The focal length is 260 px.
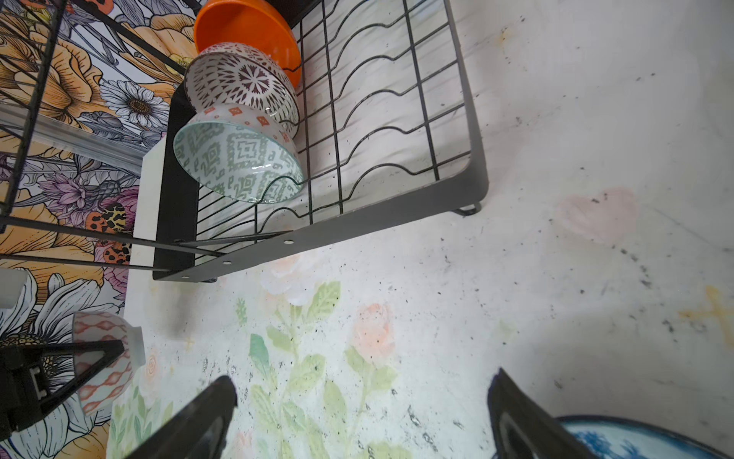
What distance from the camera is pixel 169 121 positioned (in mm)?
396

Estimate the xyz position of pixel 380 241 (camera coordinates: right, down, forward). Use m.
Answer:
(0.019, -0.001, 0.236)

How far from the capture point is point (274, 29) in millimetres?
277

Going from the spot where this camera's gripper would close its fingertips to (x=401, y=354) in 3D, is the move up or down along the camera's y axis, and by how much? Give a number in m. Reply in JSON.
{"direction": "down", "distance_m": 0.035}

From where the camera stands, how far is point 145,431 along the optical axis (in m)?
0.441

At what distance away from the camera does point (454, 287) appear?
0.196 meters

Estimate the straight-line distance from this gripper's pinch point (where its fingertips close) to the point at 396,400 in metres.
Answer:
0.137

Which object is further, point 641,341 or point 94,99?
point 94,99

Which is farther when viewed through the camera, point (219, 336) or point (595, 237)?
point (219, 336)

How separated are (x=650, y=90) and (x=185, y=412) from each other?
0.268 meters

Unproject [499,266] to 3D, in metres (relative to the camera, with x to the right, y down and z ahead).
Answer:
(0.098, 0.016, 0.181)

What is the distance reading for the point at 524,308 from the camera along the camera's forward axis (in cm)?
16.9

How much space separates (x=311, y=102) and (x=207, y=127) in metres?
0.111

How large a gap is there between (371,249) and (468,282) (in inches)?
3.46

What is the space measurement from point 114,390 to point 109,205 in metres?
0.548

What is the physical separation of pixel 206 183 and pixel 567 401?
0.352 meters

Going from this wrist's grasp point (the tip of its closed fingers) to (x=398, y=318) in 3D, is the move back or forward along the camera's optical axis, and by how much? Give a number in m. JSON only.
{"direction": "forward", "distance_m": 0.123}

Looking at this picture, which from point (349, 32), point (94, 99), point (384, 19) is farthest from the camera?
point (94, 99)

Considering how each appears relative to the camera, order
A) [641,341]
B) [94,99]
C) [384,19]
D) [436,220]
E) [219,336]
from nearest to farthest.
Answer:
[641,341]
[436,220]
[384,19]
[219,336]
[94,99]

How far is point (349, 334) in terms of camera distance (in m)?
0.241

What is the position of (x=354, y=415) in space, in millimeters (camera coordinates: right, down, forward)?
(-4, 142, 227)

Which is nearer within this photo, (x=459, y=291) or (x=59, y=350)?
(x=459, y=291)

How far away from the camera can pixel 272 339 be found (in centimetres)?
29.8

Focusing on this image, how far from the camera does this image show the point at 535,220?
17.3cm

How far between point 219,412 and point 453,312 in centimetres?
16.0

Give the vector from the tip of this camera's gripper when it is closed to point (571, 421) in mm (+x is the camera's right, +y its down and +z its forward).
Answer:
(93, 21, 16)

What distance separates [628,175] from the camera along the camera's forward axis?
0.495ft
